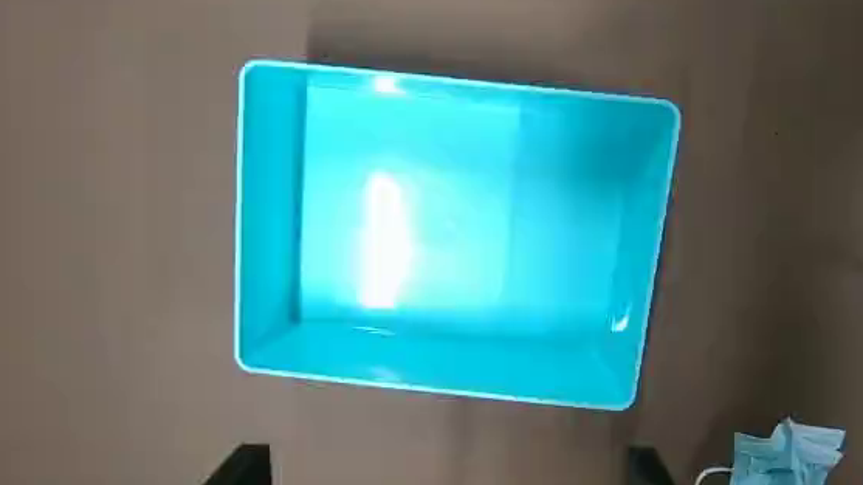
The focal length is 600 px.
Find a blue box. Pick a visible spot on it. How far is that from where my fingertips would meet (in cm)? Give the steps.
Where the fingertips would meet: pixel (451, 456), depth ≈ 15.6 cm
Blue box: pixel (450, 236), depth ≈ 54.6 cm
Ahead = object depth - fingertip depth = 54.6 - 15.6 = 39.0 cm
Right of the fingertips ≈ -2.1 cm
Down from the fingertips ≈ -7.3 cm
Distance = sqrt(ahead^2 + right^2 + down^2) = sqrt(39.0^2 + (-2.1)^2 + (-7.3)^2) = 39.7 cm
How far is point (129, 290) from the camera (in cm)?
56.3
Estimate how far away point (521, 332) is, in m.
0.565
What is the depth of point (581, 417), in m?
0.581
